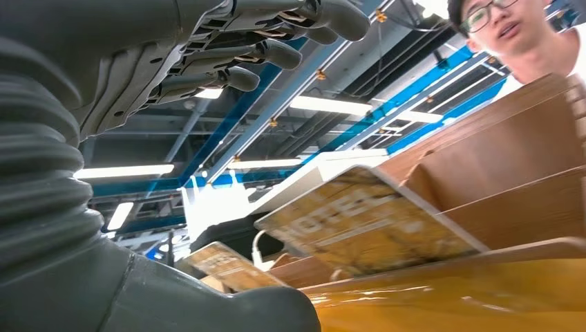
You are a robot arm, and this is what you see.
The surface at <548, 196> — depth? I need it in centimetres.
9.7
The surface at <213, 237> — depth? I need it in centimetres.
72.5
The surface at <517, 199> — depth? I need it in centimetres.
10.2
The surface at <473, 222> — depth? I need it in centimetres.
11.4
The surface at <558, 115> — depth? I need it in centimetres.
16.0
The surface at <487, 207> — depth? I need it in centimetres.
11.0
